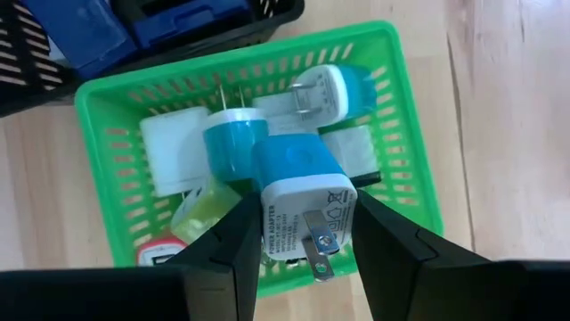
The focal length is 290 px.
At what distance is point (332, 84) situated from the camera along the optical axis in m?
0.138

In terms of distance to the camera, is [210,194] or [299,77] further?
[299,77]

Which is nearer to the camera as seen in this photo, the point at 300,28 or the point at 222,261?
the point at 222,261

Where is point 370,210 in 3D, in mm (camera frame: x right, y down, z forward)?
(26, 16, 87)

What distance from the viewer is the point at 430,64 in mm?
199

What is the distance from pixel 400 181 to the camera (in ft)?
0.512

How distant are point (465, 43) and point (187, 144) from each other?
0.197 metres

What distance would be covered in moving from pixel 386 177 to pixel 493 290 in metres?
0.129

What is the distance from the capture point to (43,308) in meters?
0.036

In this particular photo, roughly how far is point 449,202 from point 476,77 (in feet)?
0.294

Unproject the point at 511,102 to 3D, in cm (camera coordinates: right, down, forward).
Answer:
(16.0, -3.9, 20.2)

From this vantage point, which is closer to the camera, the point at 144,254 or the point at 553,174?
the point at 144,254

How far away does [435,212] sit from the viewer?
138 mm

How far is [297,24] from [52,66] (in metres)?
0.149

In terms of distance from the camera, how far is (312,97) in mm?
149

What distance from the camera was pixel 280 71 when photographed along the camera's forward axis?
154mm

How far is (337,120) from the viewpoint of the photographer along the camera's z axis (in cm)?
14.5

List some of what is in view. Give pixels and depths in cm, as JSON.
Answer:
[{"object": "green tray", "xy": [405, 134], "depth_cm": 14.4}]
